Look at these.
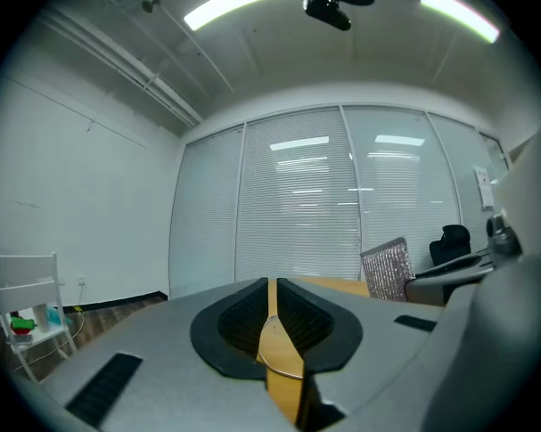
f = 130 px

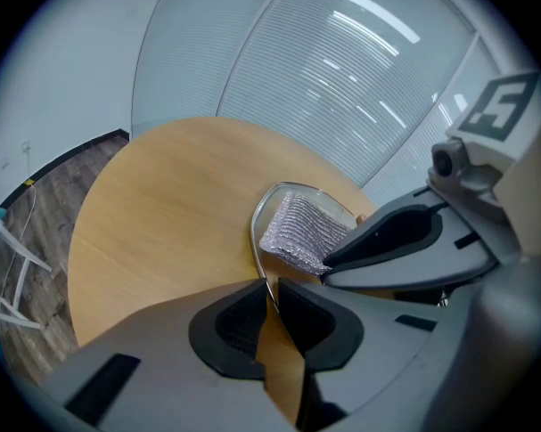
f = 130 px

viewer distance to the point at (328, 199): 28.3 cm
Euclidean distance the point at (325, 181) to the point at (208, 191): 35.5 cm
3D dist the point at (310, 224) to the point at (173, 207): 14.1 cm
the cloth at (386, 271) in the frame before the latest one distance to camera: 13.7 cm
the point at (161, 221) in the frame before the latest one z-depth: 142.6 cm
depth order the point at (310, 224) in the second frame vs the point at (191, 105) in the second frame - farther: The point at (191, 105) in the second frame
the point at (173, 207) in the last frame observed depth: 11.7 cm
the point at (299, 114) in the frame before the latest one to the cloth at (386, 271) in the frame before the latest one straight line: 142.7 cm
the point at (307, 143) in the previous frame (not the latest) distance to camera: 105.0 cm
